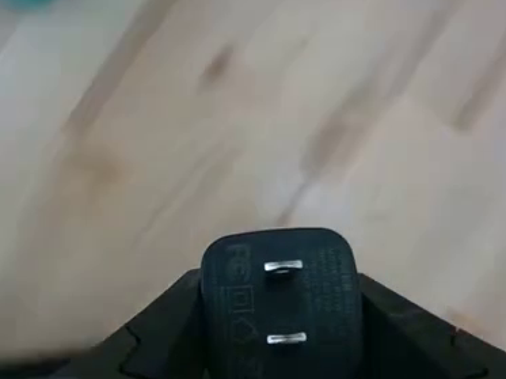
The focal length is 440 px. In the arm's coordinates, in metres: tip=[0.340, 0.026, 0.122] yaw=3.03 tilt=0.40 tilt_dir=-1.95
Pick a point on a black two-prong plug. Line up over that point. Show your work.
Black two-prong plug: at (282, 304)
Going straight down, the gripper lands at: (277, 291)
Offset right in the picture ≈ -0.004 m
Offset up in the picture ≈ 0.001 m
Picture right, in the arm's axes = (cos(yaw), sin(yaw)) = (cos(3.03), sin(3.03)) = (-0.994, 0.111)
Picture up, in the arm's axes = (-sin(yaw), cos(yaw)) = (-0.111, -0.994)
Move = offset right · picture right + offset up · picture up = -0.004 · (-0.994, 0.111) + 0.001 · (-0.111, -0.994) = (0.004, -0.001) m
Target = tip + move = (0.340, 0.026) + (0.004, -0.001) = (0.344, 0.025) m
Length of the move = √(0.004² + (-0.001)²) = 0.004 m
Lined up before the move (within 0.02 m)? 0.004 < 0.02, so yes
